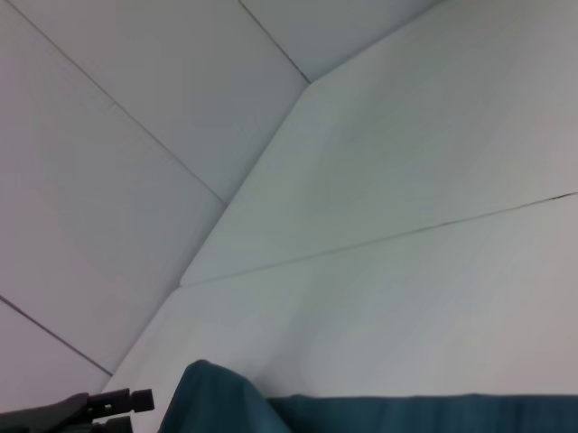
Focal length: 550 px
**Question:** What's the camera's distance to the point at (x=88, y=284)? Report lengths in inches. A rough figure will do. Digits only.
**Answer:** 36

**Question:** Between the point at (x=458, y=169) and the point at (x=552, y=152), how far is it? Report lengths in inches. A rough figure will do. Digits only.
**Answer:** 4

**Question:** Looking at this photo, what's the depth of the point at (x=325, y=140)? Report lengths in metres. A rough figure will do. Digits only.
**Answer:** 0.94

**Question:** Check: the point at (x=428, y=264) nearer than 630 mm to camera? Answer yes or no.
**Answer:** Yes

